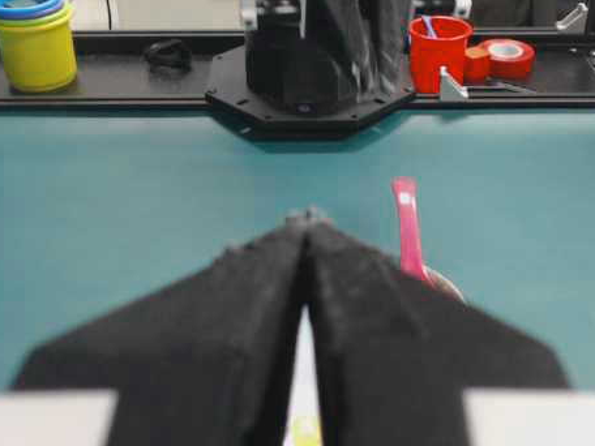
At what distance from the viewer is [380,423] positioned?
0.060 m

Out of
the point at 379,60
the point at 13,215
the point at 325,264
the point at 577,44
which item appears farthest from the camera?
the point at 577,44

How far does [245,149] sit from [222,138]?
1.18 inches

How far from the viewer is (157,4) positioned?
1.423 m

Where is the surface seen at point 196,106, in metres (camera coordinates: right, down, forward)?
(-0.099, -0.115, 0.815)

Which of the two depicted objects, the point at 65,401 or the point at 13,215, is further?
the point at 13,215

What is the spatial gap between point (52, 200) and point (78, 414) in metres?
0.653

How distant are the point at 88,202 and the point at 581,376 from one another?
403mm

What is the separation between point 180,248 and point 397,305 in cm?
56.0

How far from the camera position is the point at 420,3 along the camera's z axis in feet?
1.624

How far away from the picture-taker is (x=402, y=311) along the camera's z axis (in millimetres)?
79

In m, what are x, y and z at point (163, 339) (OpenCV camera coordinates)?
(-0.011, 0.010, 0.071)

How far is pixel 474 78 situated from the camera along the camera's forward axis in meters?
0.876

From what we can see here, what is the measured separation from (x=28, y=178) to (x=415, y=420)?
0.702m

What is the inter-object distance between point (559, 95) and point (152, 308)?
80.4 centimetres

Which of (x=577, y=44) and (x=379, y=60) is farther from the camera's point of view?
(x=577, y=44)

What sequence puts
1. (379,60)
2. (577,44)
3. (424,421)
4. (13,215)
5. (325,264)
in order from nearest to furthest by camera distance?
(424,421) → (325,264) → (379,60) → (13,215) → (577,44)

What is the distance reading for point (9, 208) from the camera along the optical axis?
0.678 meters

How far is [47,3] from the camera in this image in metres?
0.836

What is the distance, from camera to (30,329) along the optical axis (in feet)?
1.836

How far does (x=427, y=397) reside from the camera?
6.3 centimetres

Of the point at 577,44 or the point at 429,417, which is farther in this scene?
the point at 577,44

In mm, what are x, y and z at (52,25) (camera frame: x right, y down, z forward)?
(-244, -197, 827)
